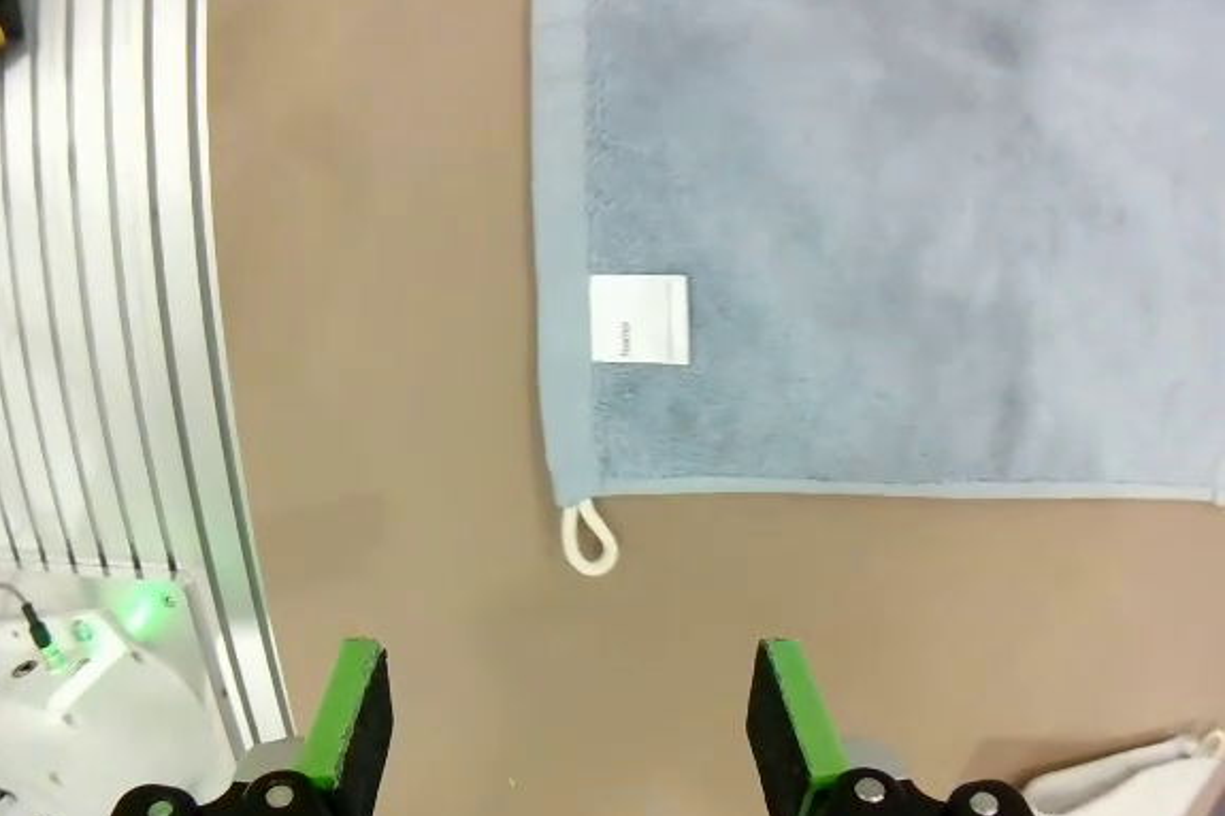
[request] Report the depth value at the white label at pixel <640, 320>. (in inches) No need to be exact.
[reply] ~10 in
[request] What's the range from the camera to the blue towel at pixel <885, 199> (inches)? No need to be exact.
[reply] ~10 in
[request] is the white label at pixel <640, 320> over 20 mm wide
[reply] yes
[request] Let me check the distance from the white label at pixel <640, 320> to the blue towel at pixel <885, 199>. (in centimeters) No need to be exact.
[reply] ~10 cm
